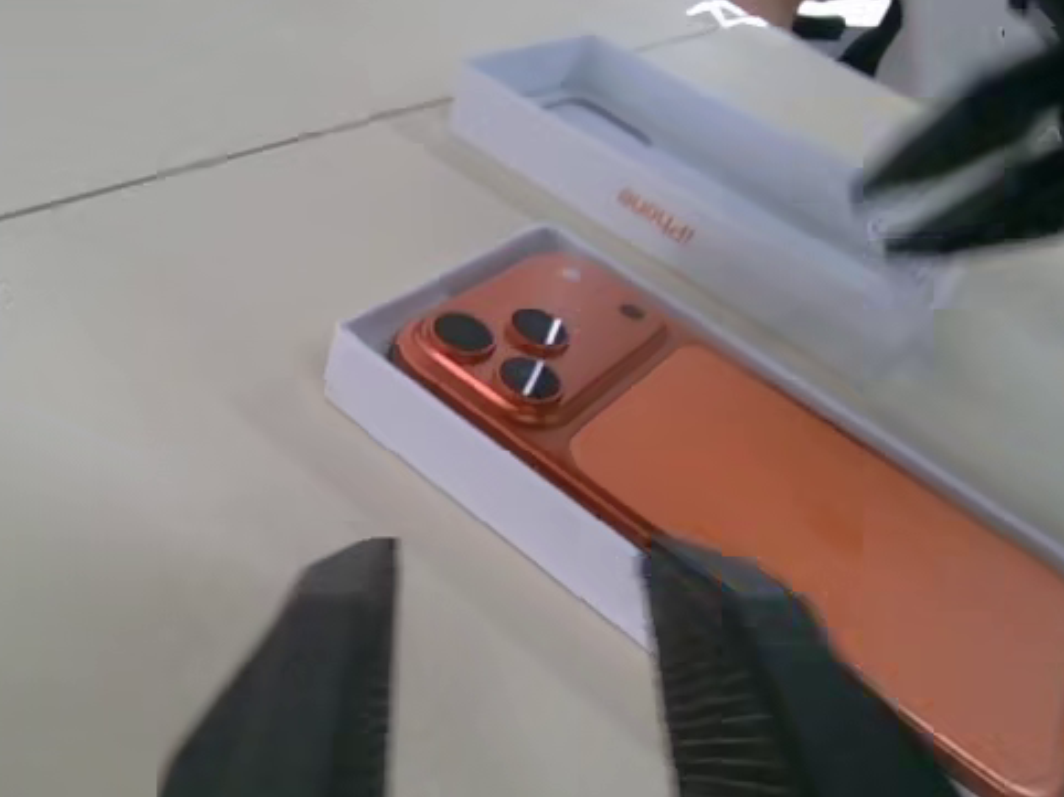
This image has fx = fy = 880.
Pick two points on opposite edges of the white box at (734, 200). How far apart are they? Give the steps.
Actual size ≈ 18.4 cm
Opposite edges: (492, 55), (930, 317)
Apparent size = √((930 − 492)² + (317 − 55)²) = 510 px
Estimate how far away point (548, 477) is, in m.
0.181
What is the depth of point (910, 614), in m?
0.176
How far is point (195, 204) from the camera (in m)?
0.248
